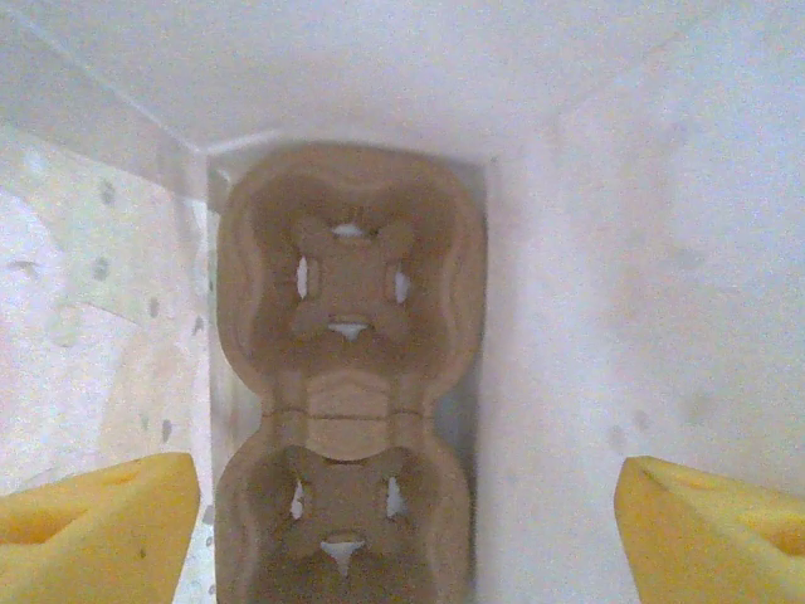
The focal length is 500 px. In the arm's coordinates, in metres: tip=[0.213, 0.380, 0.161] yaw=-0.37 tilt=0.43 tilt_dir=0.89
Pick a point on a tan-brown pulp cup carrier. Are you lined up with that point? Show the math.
Tan-brown pulp cup carrier: at (347, 402)
Spot straight below the gripper: (370, 372)
Gap right in the image ≈ -0.009 m
Gap up in the image ≈ -0.011 m
Image right, in the arm's axes = (cos(yaw), sin(yaw)) = (cos(-0.37), sin(-0.37)) = (0.932, -0.362)
Image up, in the arm's axes = (-sin(yaw), cos(yaw)) = (0.362, 0.932)
Move = gap right × image right + gap up × image up = -0.009 × (0.932, -0.362) + (-0.011) × (0.362, 0.932) = (-0.012, -0.007) m
New position = tip + move = (0.213, 0.380) + (-0.012, -0.007) = (0.201, 0.373) m
Length of the move = √((-0.012)² + (-0.007)²) = 0.014 m
Lined up (within 0.02 m)? 0.014 < 0.02, so yes
